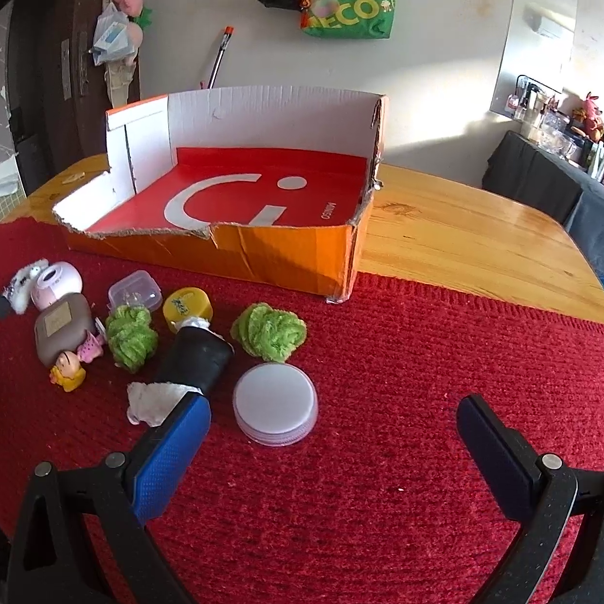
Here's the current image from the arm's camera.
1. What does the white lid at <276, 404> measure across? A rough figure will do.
4 cm
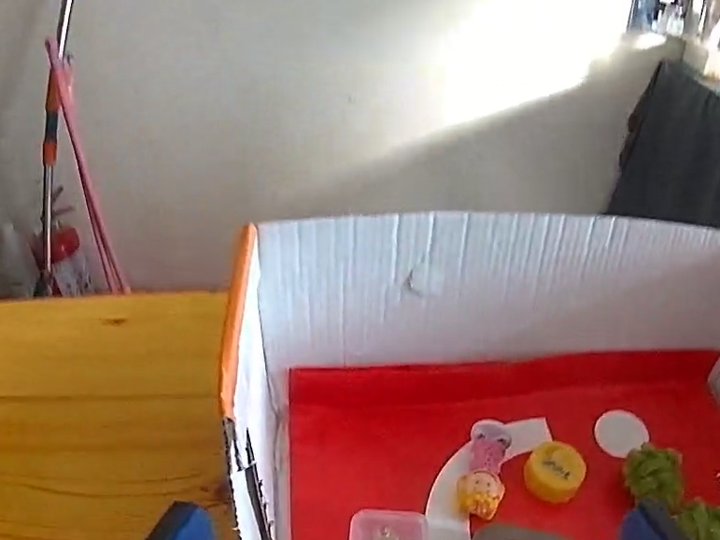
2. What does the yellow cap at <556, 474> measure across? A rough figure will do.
3 cm
